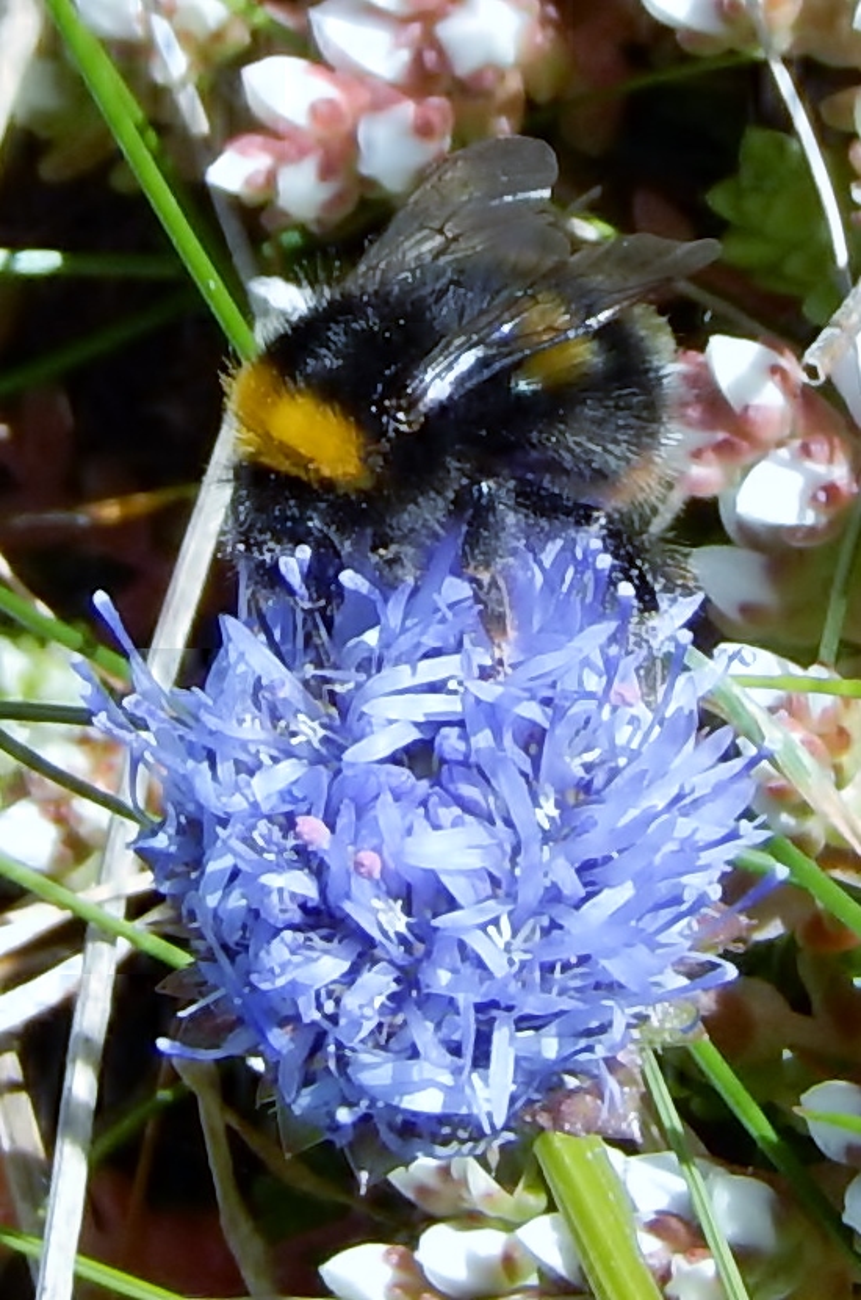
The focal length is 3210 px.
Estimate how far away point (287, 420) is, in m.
0.095
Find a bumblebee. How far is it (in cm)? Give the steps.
Location: (462, 386)
Endpoints: (232, 527), (711, 240)
Size in the image = sqrt((711 - 232)^2 + (527 - 240)^2) = 558 px
True size: about 1.7 cm
Depth = focal length * true size / size in the image = 3210 * 1.7 / 558 = 9.8 cm
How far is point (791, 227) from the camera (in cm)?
11.9
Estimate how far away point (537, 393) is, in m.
0.098
